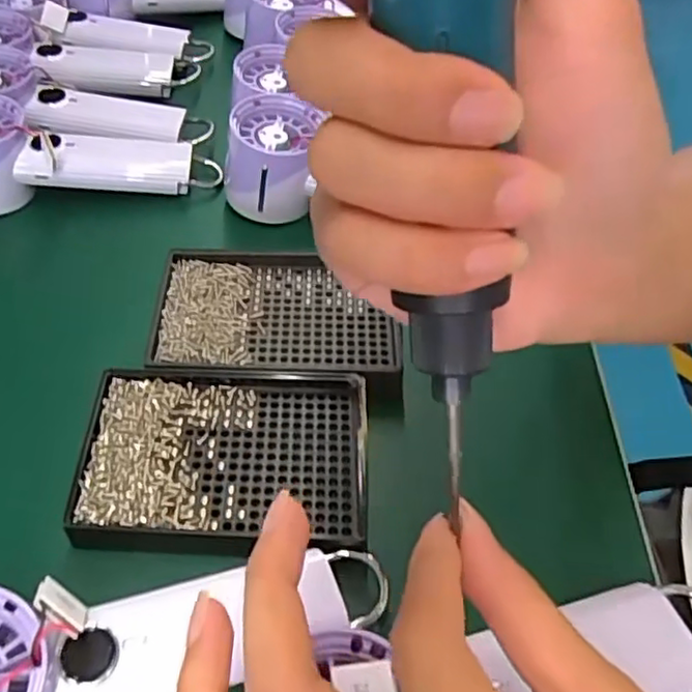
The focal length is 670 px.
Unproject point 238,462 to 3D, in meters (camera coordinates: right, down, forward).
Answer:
(-0.053, 0.057, 0.329)

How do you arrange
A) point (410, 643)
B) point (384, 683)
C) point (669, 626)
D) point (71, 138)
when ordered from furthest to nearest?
point (71, 138)
point (669, 626)
point (384, 683)
point (410, 643)

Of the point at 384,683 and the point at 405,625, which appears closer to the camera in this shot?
the point at 405,625

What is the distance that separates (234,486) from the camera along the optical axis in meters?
0.321

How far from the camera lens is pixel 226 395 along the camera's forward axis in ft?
1.150

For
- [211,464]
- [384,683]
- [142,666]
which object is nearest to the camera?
[384,683]

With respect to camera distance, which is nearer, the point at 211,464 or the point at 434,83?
the point at 434,83

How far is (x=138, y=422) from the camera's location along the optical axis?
1.097 feet

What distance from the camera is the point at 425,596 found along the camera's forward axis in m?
0.179

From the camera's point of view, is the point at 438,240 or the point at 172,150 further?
the point at 172,150

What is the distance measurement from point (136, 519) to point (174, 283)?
14.6cm

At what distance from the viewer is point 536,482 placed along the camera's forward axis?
429 mm

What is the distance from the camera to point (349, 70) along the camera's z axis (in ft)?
0.480

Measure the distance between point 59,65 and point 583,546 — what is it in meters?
0.503

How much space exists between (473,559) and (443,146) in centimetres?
11.5

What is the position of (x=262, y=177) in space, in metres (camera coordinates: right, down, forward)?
(-0.053, -0.107, 0.420)

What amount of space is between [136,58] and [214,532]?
41.0cm

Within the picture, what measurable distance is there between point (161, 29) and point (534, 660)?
0.555 m

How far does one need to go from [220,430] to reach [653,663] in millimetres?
206

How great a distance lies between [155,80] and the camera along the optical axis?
52.8 cm

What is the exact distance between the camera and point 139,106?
491 millimetres

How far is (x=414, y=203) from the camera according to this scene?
0.497 ft

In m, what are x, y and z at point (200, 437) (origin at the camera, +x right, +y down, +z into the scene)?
(-0.074, 0.046, 0.336)
